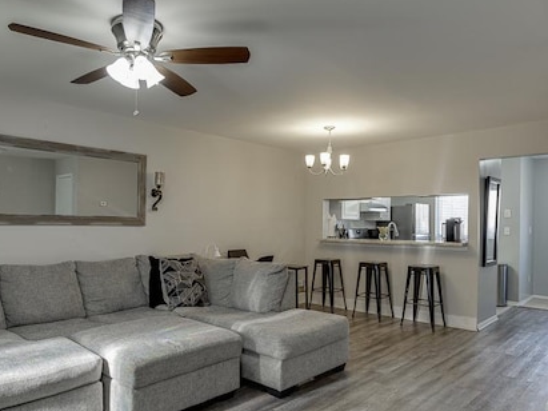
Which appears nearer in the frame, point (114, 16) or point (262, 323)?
point (114, 16)

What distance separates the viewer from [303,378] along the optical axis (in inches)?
124

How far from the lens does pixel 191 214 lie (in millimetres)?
4974

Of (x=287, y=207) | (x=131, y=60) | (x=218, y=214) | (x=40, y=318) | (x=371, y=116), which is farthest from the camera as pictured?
(x=287, y=207)

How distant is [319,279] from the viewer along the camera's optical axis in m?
6.74

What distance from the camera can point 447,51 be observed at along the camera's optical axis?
288 centimetres

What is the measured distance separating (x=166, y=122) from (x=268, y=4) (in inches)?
102

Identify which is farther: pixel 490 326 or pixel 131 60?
pixel 490 326

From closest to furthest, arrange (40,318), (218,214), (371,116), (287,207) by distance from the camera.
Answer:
(40,318) → (371,116) → (218,214) → (287,207)

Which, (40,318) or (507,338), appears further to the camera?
(507,338)

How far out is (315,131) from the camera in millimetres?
5146

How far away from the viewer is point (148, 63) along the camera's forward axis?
216cm

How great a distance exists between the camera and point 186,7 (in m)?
2.20

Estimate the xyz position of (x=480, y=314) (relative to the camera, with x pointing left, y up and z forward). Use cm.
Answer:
(-252, -135, 541)

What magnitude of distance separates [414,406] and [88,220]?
3.22 m

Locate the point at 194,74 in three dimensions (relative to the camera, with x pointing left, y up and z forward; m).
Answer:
(0.60, 0.97, 3.09)

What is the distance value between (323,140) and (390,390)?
3402mm

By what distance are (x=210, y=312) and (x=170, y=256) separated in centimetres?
116

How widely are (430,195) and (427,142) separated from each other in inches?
27.1

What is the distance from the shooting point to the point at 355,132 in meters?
5.28

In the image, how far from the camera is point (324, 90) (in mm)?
3564

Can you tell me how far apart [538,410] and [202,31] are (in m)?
3.34

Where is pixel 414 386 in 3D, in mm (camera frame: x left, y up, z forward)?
(-1081, -1420, 3343)
